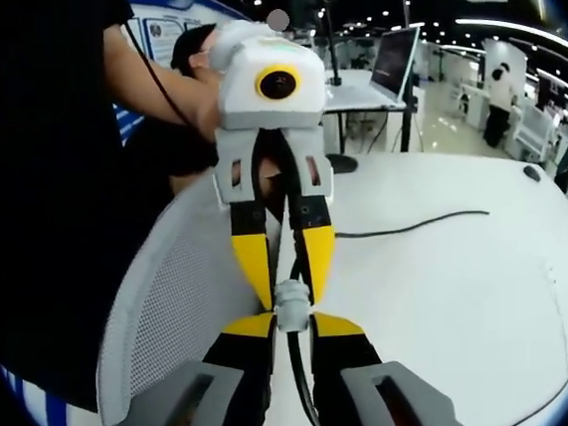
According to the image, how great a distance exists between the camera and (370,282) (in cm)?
28.2

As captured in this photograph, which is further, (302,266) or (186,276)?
(186,276)

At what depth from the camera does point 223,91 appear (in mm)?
113

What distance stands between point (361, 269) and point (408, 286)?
8.0 centimetres

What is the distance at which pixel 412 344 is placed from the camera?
195 millimetres

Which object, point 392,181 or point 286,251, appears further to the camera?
point 392,181

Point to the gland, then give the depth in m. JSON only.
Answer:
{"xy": [290, 307], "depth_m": 0.111}

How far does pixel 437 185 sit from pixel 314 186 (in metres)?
0.450

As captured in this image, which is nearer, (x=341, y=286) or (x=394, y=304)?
(x=394, y=304)

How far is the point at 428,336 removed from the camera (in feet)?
0.638

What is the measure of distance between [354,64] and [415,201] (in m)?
5.182

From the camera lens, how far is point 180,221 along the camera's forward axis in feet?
0.820

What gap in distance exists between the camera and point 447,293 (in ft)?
0.759

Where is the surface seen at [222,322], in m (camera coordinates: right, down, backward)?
(-0.081, 0.144, -0.241)

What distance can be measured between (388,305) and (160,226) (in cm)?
31.7

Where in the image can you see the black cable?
(300, 366)

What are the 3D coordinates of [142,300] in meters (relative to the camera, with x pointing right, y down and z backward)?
(-0.151, 0.093, -0.174)

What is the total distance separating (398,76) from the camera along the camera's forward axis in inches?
16.80

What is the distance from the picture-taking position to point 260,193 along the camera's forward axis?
14.2 centimetres
